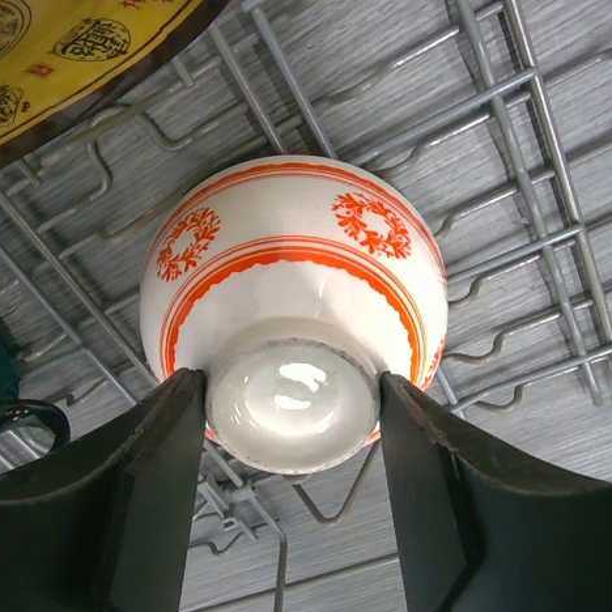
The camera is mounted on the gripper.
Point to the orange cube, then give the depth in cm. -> I can't tell, because I don't see any orange cube.
